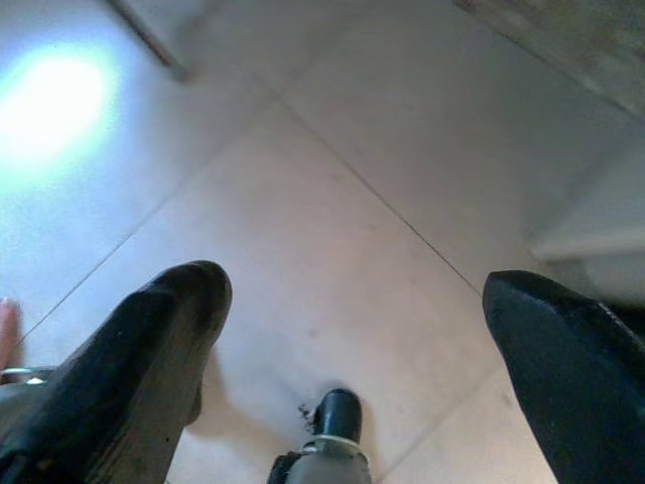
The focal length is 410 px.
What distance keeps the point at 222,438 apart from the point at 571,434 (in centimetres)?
66.9

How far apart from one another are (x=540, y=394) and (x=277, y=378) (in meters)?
0.615

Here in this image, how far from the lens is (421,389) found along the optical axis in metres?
0.636

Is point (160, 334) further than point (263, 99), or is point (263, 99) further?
point (263, 99)

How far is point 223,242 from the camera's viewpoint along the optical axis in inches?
27.29

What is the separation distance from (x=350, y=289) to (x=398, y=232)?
0.124 metres

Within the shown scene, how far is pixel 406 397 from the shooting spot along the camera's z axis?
2.087 feet

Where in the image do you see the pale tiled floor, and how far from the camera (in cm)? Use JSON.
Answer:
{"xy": [333, 232], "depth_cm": 67.8}

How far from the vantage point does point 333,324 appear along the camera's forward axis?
2.158 feet

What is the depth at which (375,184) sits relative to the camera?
689 millimetres

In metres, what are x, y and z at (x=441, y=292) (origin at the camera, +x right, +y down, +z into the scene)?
(0.192, 0.086, 0.654)

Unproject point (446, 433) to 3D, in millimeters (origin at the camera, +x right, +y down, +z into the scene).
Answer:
(191, 298, 625)

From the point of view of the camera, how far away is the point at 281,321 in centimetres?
66.3

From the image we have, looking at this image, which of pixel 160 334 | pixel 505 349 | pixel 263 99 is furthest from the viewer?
pixel 263 99

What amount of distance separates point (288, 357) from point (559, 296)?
61.4 cm

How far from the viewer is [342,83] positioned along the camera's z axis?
75.9 cm

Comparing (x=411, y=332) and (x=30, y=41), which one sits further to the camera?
(x=30, y=41)

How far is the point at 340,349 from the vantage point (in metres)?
0.652
